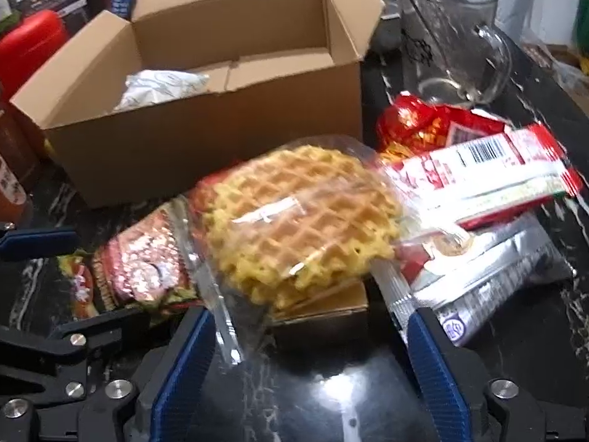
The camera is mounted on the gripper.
Prompt: Does sliding the cardboard box at column 235, row 0 across to the waffle at column 296, row 223 bring it closer to the camera or take it farther from the camera?
Response: Closer.

Prompt: At a 8 in opening, is the waffle at column 296, row 223 narrow enough for the gripper fingers? Write 1 for yes and 0 for no.
Response: 1

Prompt: In the displayed image, does the cardboard box at column 235, row 0 lie down or up relative to the waffle at column 296, row 223?
Response: Up.

